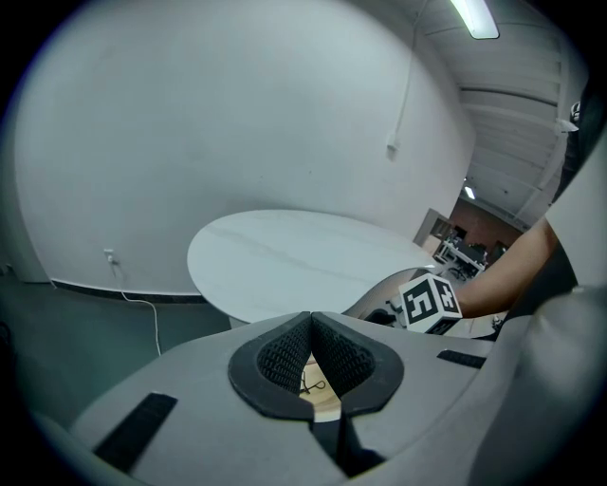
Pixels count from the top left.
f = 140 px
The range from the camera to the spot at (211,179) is 0.58 m.
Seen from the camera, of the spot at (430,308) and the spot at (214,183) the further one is the spot at (214,183).
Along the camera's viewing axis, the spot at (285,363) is 0.07 m out.
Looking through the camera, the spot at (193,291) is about 0.85 m away.
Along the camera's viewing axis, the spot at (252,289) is 0.27 m out.
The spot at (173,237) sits 0.63 m from the camera.
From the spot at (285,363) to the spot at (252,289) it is 0.23 m.
